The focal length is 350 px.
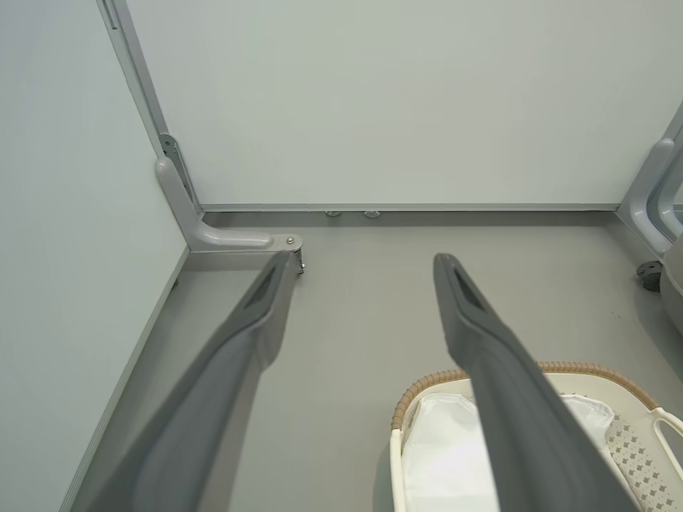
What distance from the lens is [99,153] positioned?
16.19 inches

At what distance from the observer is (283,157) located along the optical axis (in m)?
0.666

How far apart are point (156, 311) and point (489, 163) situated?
0.652 metres

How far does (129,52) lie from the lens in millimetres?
522

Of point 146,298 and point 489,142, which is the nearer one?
point 146,298

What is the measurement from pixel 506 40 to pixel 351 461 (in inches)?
26.26

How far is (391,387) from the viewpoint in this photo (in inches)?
21.00

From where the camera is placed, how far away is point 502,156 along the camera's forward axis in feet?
2.166

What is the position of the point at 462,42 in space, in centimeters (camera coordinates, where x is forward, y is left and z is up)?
(52.5, -19.2, 33.9)

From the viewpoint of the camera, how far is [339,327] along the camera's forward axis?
0.615 metres

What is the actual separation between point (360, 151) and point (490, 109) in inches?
9.62

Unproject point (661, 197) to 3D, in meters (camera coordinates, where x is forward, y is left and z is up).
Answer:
(0.702, -0.694, 0.127)

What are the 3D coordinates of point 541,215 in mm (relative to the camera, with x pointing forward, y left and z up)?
(829, -494, 101)

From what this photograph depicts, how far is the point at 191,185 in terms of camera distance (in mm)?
708

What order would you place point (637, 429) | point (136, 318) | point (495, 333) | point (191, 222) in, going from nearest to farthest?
point (495, 333) < point (637, 429) < point (136, 318) < point (191, 222)

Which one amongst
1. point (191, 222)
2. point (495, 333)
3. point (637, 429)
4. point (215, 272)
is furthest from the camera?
point (215, 272)

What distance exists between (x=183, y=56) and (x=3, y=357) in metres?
0.476

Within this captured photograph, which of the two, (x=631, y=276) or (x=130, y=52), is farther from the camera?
(x=631, y=276)

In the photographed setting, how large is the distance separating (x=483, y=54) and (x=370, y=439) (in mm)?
614

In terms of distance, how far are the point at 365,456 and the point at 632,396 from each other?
0.329 meters

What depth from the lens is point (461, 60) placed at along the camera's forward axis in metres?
0.542

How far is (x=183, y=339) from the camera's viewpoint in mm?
605

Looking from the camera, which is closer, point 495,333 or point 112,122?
point 495,333
